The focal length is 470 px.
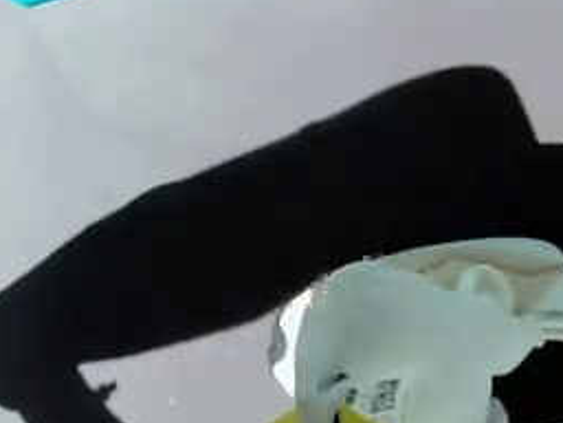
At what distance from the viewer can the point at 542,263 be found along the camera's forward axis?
7.61 inches

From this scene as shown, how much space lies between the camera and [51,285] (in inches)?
12.83

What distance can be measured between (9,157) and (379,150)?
0.320m

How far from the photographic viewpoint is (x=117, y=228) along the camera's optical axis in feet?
1.017

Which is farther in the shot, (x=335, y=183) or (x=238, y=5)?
(x=238, y=5)

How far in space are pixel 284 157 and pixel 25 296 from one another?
0.793 feet

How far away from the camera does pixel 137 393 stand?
0.941ft

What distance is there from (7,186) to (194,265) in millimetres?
212

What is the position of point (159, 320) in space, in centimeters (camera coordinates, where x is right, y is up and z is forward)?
(-8.0, -6.9, 28.8)

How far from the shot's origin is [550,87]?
23.0cm

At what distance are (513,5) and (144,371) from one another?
13.16 inches

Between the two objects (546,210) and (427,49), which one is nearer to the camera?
(546,210)

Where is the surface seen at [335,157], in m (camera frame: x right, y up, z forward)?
(0.031, 0.031, 0.266)

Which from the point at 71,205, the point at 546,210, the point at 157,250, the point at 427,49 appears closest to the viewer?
the point at 546,210

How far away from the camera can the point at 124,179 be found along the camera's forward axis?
31.5 centimetres

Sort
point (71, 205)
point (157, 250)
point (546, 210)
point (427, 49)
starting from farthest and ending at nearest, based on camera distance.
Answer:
point (71, 205) → point (157, 250) → point (427, 49) → point (546, 210)

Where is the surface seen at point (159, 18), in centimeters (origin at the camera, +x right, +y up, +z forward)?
(-9.6, 14.8, 33.0)

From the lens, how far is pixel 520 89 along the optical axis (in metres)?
0.236

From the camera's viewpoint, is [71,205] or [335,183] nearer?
[335,183]

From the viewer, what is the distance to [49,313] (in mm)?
323

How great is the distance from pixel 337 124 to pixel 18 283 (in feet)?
0.929

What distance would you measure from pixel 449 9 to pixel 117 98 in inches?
9.49

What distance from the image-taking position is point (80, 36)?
0.359 metres
